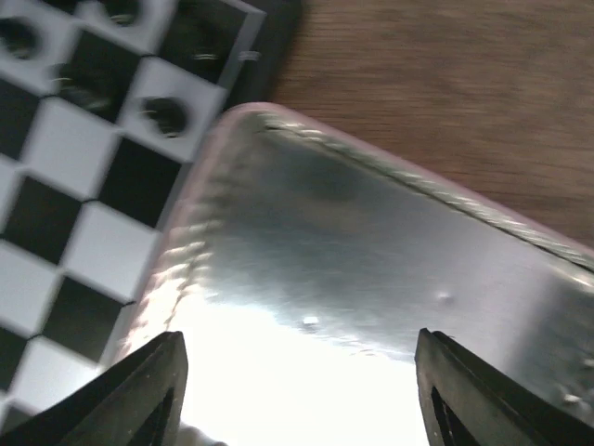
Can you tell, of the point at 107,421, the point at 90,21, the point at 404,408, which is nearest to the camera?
the point at 107,421

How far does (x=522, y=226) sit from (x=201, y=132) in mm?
139

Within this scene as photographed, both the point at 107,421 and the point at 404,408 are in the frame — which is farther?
the point at 404,408

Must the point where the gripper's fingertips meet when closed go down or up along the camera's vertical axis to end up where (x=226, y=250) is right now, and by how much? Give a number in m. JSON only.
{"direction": "up", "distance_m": 0.022}

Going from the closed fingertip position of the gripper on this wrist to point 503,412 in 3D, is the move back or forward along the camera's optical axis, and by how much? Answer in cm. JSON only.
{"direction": "back", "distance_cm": 3.4}

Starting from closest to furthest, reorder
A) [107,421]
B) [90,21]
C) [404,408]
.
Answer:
[107,421] < [90,21] < [404,408]

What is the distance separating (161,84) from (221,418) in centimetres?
15.0

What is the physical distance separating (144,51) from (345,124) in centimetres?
8.7

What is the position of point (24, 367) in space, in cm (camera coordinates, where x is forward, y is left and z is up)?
(15.8, 11.9, -6.4)

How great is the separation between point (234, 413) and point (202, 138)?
0.12m

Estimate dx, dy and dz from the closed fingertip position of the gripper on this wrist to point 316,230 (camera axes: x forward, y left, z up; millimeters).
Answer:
(64, -8, 31)

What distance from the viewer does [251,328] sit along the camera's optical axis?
0.537ft

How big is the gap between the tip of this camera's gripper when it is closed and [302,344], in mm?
70

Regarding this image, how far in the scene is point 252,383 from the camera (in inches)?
6.52

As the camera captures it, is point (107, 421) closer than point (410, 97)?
Yes

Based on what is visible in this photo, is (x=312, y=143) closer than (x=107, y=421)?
No

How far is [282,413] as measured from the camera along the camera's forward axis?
166 mm

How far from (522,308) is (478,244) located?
0.112 ft

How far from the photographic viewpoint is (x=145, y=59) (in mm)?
143

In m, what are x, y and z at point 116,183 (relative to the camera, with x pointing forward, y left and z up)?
(0.148, 0.073, 0.016)

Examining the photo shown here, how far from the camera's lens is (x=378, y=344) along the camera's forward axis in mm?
161

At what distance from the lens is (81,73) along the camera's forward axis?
14.4cm

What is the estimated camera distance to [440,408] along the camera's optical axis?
0.09m

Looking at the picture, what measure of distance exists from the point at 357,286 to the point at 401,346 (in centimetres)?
3.3

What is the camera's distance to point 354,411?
0.539ft

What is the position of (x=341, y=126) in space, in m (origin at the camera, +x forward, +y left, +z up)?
(0.156, -0.020, 0.041)

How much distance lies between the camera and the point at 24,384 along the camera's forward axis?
15.9cm
